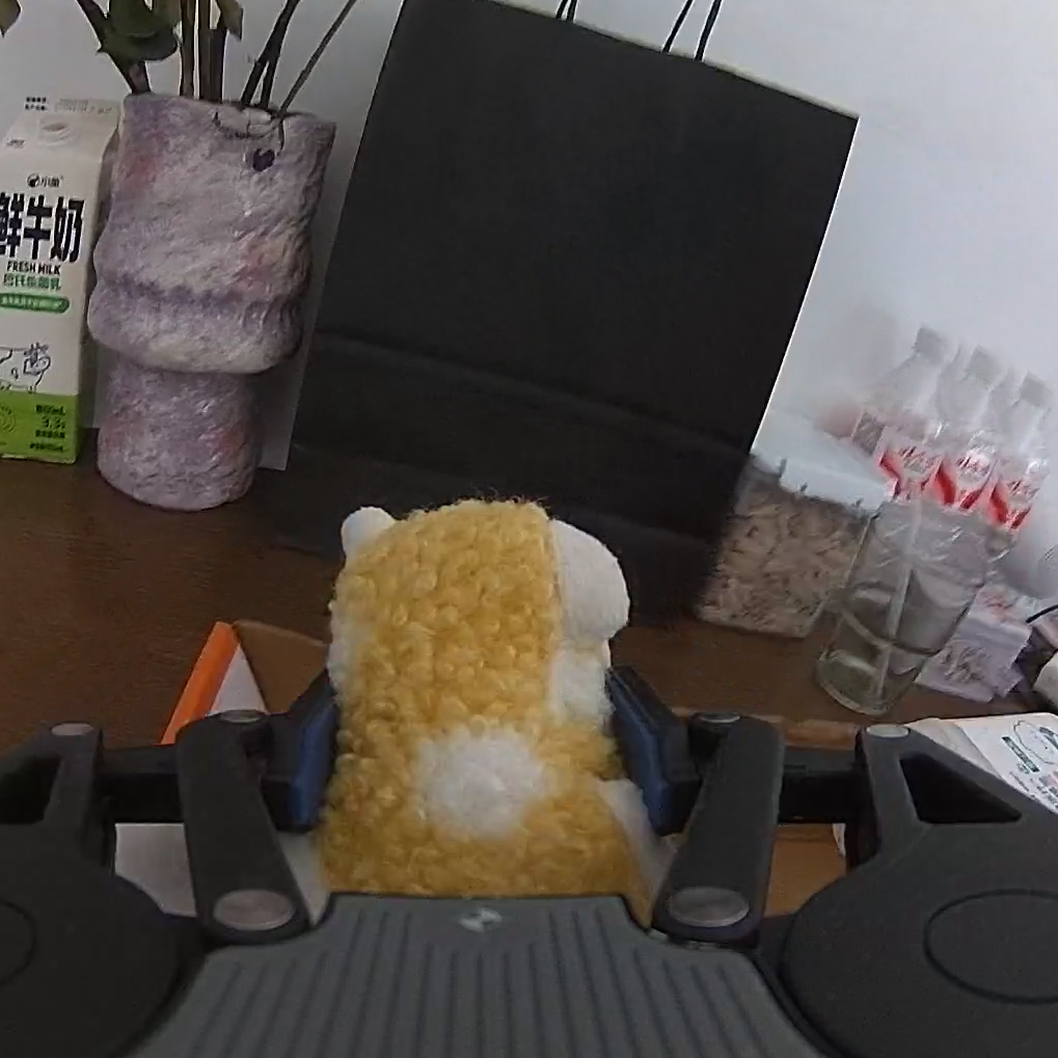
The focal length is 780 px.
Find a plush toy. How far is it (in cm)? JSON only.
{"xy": [475, 619], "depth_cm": 12.4}
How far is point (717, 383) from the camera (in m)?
0.418
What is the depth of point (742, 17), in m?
0.432
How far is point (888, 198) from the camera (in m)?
0.480
